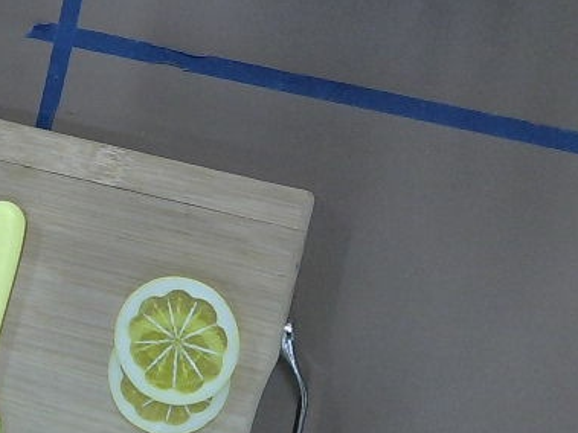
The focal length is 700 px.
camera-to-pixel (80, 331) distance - 33.7 centimeters
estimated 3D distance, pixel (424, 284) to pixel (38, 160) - 19.6 centimeters
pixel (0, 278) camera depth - 33.5 centimeters
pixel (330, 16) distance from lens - 34.0 centimeters
